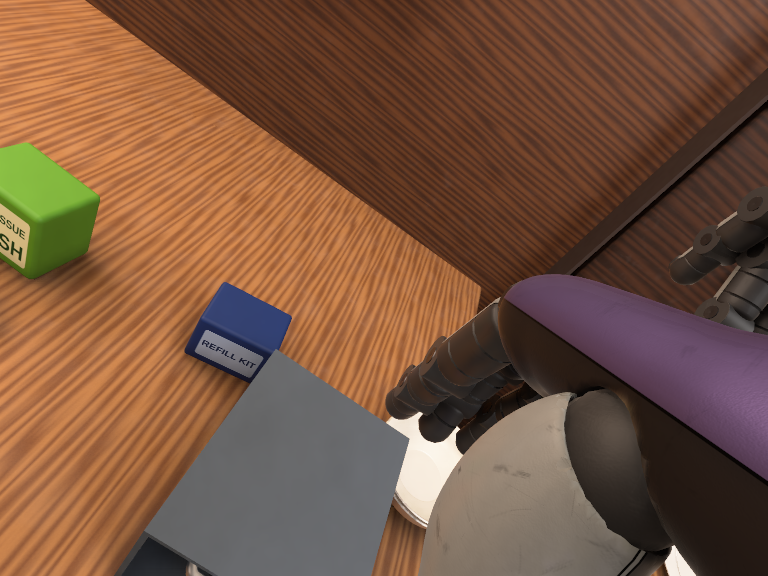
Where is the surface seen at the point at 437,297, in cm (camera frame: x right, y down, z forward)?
(13.4, 2.4, 119.8)

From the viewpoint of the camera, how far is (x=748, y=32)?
3.833 feet

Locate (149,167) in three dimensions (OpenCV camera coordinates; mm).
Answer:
(-464, -238, 946)

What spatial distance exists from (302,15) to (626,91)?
94.8cm

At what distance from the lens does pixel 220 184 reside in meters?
1.030

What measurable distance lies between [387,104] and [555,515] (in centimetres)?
150.8

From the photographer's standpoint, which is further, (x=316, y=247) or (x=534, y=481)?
(x=316, y=247)

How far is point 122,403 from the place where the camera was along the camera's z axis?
0.623 meters

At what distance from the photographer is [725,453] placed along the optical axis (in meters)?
0.087

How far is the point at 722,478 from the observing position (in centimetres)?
8.6

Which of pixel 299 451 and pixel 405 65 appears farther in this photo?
pixel 405 65

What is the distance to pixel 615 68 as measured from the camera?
1.279 m

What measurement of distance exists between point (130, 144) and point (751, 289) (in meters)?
1.032

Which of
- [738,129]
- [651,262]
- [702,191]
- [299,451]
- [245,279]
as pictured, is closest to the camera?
[299,451]

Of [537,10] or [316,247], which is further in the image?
[537,10]

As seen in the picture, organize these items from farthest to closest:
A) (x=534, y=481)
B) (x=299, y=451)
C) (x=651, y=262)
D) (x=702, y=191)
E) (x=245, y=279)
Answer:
(x=651, y=262)
(x=702, y=191)
(x=245, y=279)
(x=299, y=451)
(x=534, y=481)

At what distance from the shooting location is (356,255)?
112.9 centimetres

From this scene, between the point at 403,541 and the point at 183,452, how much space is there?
34.2 centimetres

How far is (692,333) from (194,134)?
1.167m

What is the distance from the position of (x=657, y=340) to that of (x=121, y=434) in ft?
2.114

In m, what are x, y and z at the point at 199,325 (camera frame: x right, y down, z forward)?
(-0.260, 0.053, 0.675)

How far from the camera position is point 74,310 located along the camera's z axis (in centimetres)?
67.1

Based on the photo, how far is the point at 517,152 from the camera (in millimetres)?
1457
